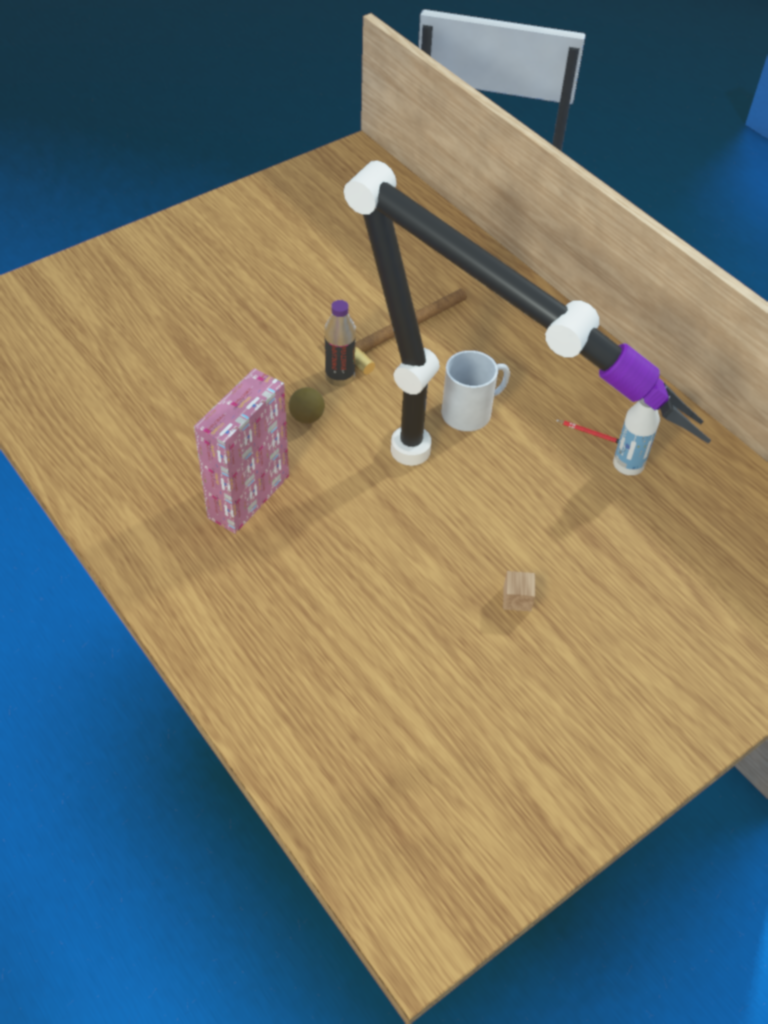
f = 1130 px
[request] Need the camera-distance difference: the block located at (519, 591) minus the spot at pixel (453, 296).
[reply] -0.45 m
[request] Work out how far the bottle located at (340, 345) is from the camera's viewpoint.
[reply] 1.99 m
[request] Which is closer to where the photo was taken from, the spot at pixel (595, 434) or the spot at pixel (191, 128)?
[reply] the spot at pixel (595, 434)
